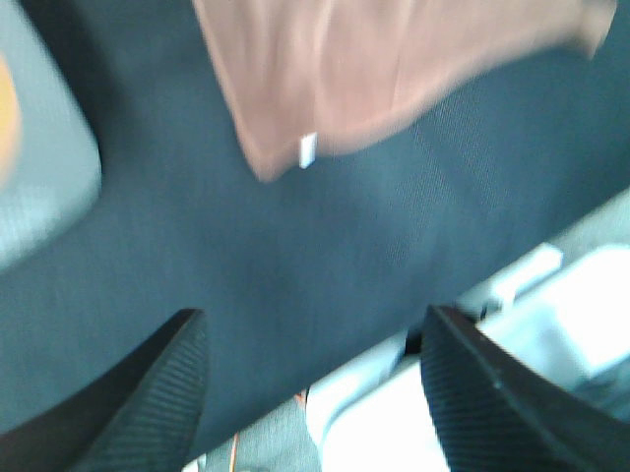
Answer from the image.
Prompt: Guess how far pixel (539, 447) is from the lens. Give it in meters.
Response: 0.065

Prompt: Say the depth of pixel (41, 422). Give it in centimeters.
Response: 7.1

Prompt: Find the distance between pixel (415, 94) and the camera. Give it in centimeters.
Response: 39.6

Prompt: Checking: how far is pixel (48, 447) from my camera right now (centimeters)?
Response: 6.4

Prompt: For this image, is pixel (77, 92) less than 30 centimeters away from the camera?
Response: nope

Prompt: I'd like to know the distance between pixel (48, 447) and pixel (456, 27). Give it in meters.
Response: 0.422

